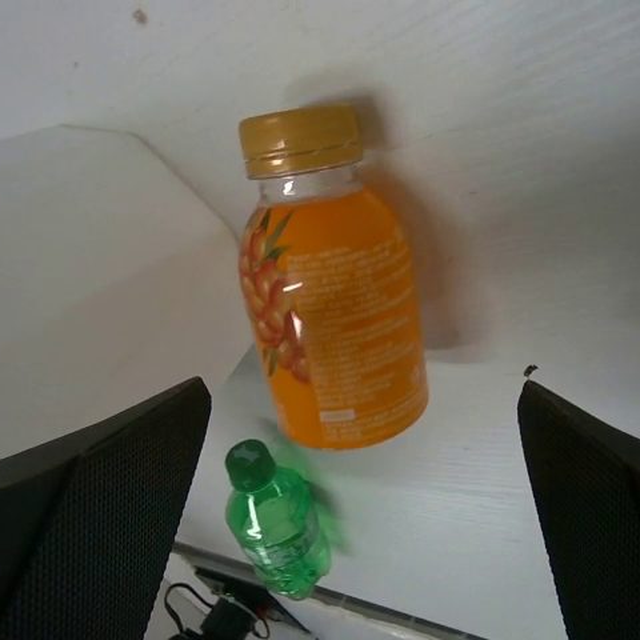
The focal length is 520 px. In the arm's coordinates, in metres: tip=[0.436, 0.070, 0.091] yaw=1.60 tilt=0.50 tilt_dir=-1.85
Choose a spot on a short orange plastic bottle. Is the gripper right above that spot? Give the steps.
Short orange plastic bottle: at (338, 320)
Spot straight below the gripper: (460, 254)
Error right in the image ≈ -0.021 m
Error up in the image ≈ 0.000 m
Image right, in the arm's axes = (cos(yaw), sin(yaw)) = (cos(1.60), sin(1.60)) = (-0.029, 1.000)
Image up, in the arm's axes = (-sin(yaw), cos(yaw)) = (-1.000, -0.029)
Move = error right · image right + error up · image up = -0.021 · (-0.029, 1.000) + 0.000 · (-1.000, -0.029) = (0.001, -0.021) m
Target = tip + move = (0.436, 0.070) + (0.001, -0.021) = (0.437, 0.049) m
Distance to move = √(0.001² + (-0.021)²) = 0.021 m
Lined up (within 0.02 m)? 0.021 ≥ 0.02, so no
